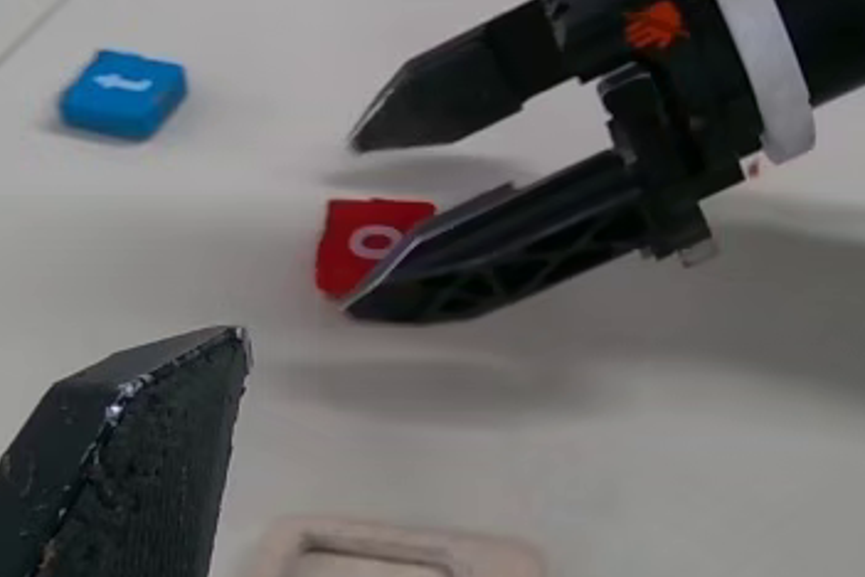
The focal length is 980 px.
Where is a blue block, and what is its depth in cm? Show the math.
Location: (124, 97)
Opposite edges: (73, 85), (175, 105)
Apparent size = sqrt((175 - 73)**2 + (105 - 85)**2) = 104 px
Real size ~ 3.2 cm
Depth = focal length * real size / apparent size = 980 * 3.2 / 104 = 30.2 cm
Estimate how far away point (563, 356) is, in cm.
24.6
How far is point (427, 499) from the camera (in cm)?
21.5
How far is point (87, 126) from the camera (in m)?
0.300
